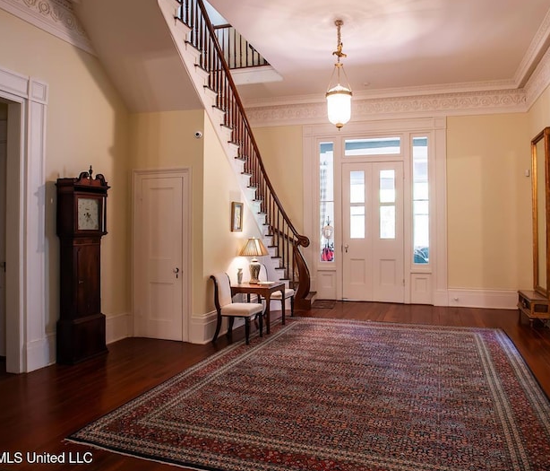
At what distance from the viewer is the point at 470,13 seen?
17.3 ft

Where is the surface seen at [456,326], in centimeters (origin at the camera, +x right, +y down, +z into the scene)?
(248, 124, 636)

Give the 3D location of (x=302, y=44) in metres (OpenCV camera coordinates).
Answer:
(0.36, -2.54, 6.20)

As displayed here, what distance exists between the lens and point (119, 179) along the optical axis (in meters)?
5.64

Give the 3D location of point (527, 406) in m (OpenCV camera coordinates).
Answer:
(1.89, 1.28, 3.48)

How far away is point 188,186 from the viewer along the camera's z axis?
552 centimetres

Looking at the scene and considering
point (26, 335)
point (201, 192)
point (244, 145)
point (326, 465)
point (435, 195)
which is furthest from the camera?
point (435, 195)

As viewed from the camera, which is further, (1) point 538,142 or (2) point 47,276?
(1) point 538,142

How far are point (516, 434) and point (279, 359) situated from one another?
2.32 metres

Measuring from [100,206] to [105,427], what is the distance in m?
2.51

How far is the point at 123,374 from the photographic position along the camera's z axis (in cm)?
429

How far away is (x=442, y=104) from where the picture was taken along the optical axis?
316 inches

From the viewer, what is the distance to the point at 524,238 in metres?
7.66

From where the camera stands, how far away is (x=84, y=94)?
16.6ft

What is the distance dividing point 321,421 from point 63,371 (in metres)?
2.54

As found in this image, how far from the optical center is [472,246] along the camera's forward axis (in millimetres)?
7904

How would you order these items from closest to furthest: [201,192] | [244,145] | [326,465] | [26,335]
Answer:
[326,465] < [26,335] < [201,192] < [244,145]

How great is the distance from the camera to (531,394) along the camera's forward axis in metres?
3.74

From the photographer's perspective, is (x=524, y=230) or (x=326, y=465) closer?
(x=326, y=465)

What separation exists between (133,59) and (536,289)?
255 inches

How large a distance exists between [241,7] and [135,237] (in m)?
2.95

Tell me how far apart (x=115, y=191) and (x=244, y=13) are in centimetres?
256

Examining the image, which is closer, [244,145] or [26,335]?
[26,335]
